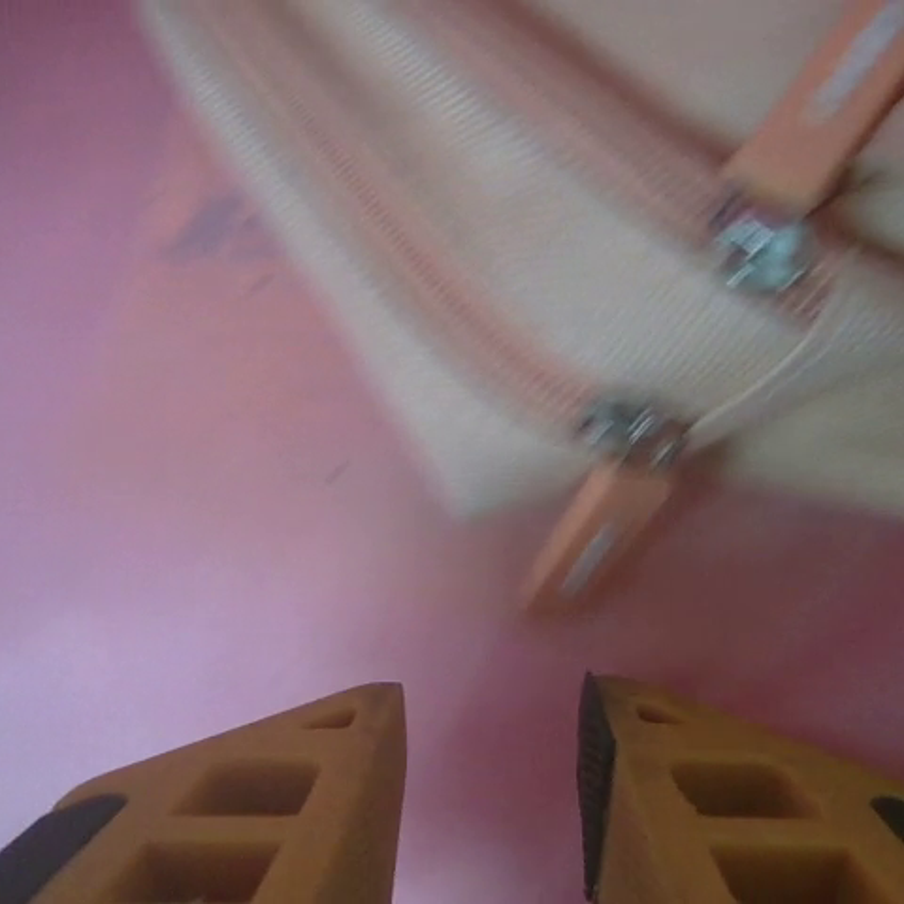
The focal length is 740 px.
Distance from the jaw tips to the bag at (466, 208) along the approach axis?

29 millimeters

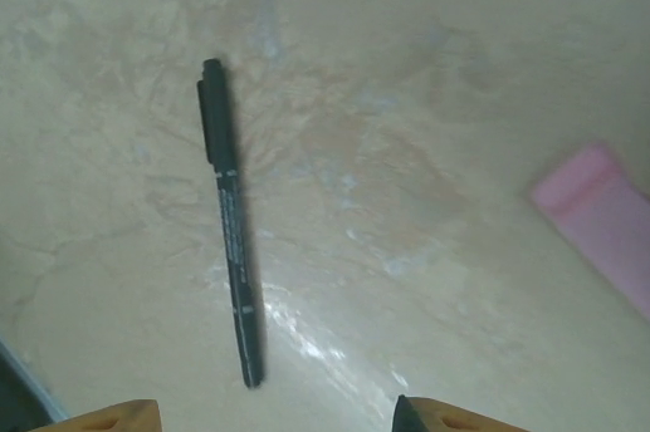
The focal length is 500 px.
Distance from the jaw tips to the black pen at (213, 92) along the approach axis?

145 millimeters

